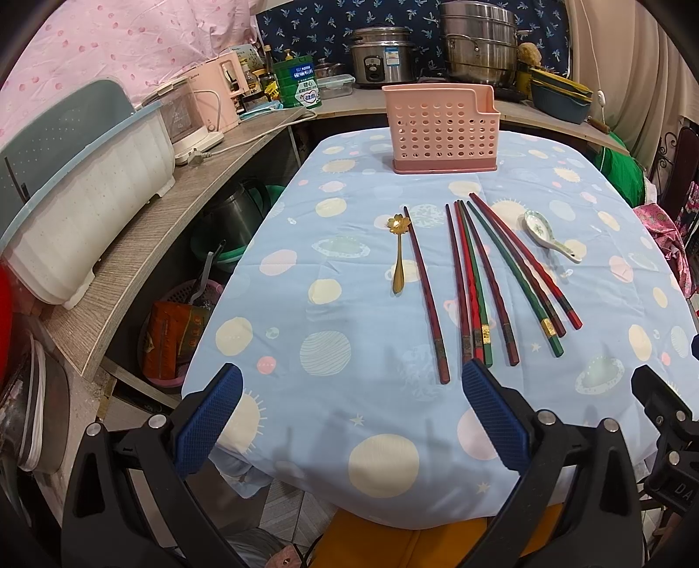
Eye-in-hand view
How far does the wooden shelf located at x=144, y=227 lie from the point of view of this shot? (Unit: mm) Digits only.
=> 339
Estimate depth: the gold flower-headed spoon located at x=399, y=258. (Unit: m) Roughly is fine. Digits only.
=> 0.29
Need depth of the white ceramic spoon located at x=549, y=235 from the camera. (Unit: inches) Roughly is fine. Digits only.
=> 11
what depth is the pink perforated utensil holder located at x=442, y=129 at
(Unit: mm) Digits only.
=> 346
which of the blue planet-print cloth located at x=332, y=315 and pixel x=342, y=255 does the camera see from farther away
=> pixel x=342, y=255
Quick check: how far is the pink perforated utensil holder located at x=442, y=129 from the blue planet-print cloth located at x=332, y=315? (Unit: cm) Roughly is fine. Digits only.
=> 32
